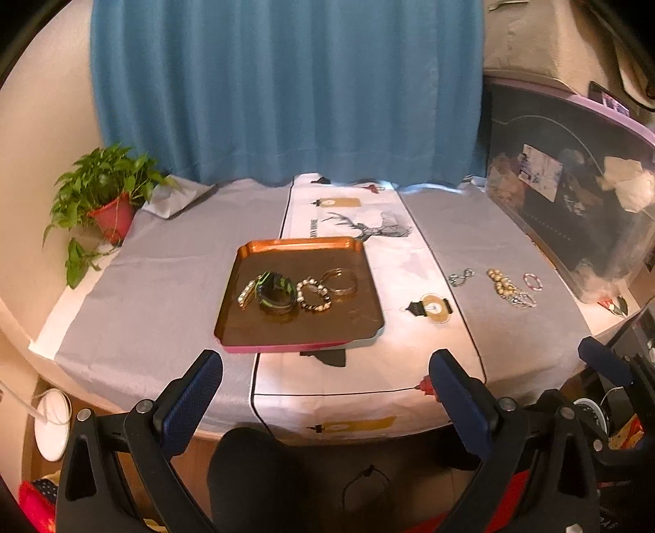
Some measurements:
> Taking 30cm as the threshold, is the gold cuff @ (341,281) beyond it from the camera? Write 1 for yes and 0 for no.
1
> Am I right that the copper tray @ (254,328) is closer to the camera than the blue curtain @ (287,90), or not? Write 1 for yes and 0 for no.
1
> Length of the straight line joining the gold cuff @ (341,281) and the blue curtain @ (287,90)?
The 3D distance between the gold cuff @ (341,281) and the blue curtain @ (287,90) comes to 57.1cm.
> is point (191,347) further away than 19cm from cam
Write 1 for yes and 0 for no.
1
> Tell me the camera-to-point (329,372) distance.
Along the camera's viewing axis, point (329,372) is 31.6cm out.
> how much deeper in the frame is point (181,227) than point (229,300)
The distance from the camera to point (181,227) exceeds that to point (229,300) by 20.7cm.
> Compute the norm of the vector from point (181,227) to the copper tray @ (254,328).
In the real scene, point (181,227) and the copper tray @ (254,328) are separated by 44.2cm, point to point.
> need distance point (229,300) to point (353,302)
The straight-line distance between point (229,300) and point (353,302) is 20.9cm.
